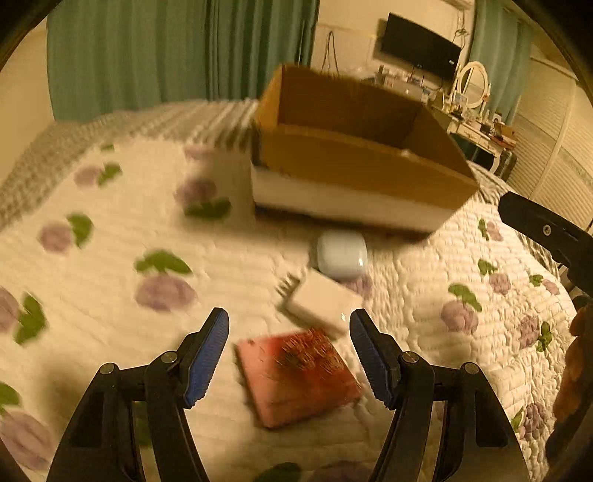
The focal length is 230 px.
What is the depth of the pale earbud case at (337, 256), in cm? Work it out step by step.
True size ≈ 4.8 cm
Opposite edges: (315, 256), (367, 256)
Apparent size = 367 - 315 = 52 px
Depth = focal length × true size / apparent size = 230 × 4.8 / 52 = 21.2 cm
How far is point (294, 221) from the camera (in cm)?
22.6
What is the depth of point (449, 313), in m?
0.176
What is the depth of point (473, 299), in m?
0.184
